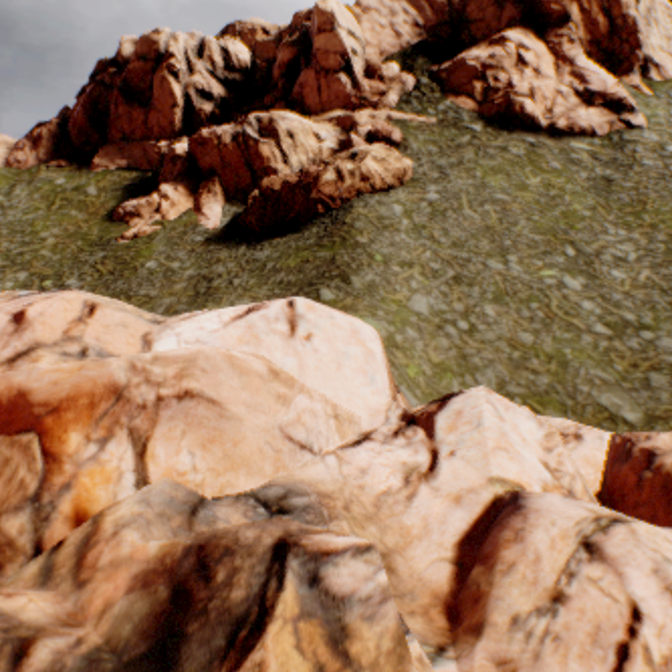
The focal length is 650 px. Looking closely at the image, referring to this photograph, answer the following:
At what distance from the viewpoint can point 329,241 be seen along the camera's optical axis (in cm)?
3634

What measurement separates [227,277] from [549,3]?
38.9 metres

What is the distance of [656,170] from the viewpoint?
45791 millimetres

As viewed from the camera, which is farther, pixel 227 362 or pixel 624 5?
pixel 624 5

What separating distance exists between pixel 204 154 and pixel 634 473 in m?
40.0

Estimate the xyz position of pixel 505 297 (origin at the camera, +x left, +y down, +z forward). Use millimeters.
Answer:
(-8577, -2061, 34021)

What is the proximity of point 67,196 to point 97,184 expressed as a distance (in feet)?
8.85

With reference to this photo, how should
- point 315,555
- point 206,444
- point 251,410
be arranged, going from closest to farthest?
point 315,555 < point 206,444 < point 251,410

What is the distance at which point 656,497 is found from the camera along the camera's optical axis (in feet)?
43.0

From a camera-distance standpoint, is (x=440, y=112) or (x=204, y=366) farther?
(x=440, y=112)

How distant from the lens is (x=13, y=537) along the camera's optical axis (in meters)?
7.79

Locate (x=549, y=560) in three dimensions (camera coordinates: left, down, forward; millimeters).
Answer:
(-2570, 2712, 8270)

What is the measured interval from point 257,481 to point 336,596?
4054mm

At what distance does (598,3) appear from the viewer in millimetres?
54670

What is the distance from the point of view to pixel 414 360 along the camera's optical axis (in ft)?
95.7

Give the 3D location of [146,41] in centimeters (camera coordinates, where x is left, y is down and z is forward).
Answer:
(1656, -2562, 5369)

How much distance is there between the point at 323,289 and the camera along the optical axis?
105 ft

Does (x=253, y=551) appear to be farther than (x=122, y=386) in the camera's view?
No

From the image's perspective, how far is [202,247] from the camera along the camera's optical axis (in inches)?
1588

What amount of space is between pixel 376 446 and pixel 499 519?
3128 mm

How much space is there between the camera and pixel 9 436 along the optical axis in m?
8.35

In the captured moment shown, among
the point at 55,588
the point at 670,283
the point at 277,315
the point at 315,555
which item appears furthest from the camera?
the point at 670,283

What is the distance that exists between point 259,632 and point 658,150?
5117 cm
